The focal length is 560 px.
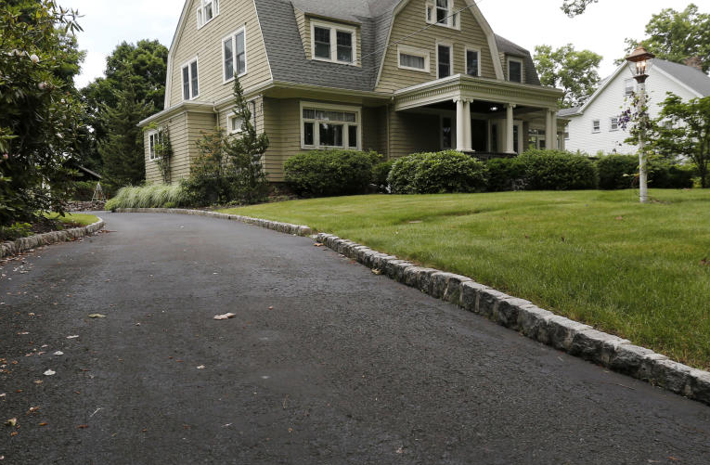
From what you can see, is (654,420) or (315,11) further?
(315,11)

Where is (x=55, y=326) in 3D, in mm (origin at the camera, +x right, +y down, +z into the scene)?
(-2264, 708, 4089)

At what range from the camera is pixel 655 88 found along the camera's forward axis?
3663 centimetres

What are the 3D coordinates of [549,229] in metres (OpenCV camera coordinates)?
(2.62, -0.03, 7.62)

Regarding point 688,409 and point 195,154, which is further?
point 195,154

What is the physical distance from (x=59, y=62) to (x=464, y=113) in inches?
505

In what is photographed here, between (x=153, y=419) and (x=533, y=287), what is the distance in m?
3.16

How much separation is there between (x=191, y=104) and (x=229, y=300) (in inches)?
709

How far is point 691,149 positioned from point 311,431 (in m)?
18.1

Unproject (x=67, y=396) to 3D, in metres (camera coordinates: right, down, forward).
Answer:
(-1.51, 0.86, 2.82)

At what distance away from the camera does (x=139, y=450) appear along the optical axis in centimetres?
228

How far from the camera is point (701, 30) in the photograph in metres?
51.5

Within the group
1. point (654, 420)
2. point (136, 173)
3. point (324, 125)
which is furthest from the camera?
point (136, 173)

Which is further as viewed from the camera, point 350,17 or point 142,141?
point 142,141

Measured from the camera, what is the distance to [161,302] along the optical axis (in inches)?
192

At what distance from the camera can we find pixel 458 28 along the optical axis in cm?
2354

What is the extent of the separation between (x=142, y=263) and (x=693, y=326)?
5.96 meters

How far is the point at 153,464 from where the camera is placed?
85.5 inches

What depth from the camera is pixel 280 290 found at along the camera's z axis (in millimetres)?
5353

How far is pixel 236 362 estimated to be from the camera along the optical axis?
3.36m

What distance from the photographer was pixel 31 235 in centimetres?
893

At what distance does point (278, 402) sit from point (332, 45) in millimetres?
19423

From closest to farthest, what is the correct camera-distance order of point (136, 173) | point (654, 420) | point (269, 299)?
point (654, 420) < point (269, 299) < point (136, 173)
